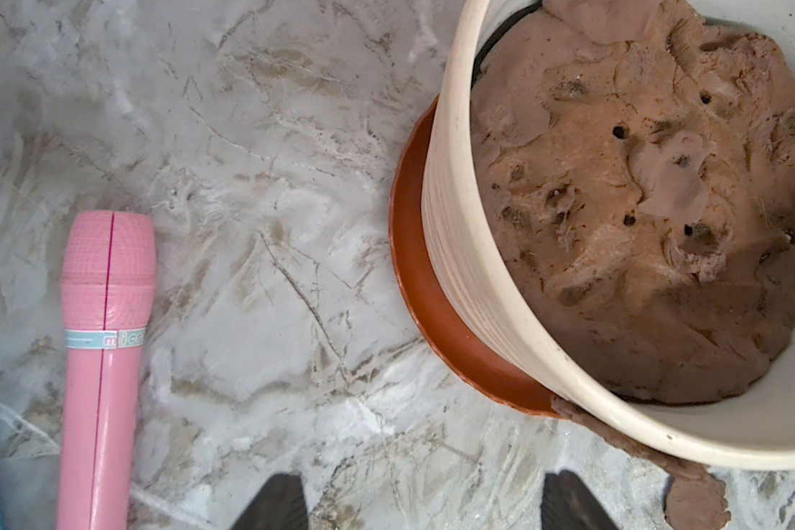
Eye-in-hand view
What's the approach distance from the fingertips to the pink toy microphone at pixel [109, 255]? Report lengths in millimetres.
About 160 millimetres

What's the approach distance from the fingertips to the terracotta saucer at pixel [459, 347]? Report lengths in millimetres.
About 168 millimetres

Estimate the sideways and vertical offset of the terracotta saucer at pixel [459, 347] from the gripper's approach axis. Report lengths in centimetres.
1.9 centimetres to the right, 10.7 centimetres down

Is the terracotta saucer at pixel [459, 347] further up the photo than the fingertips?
Yes

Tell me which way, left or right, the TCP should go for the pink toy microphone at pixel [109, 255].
Left

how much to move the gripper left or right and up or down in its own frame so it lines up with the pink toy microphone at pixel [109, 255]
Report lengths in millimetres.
170 millimetres to the left, 42 millimetres down

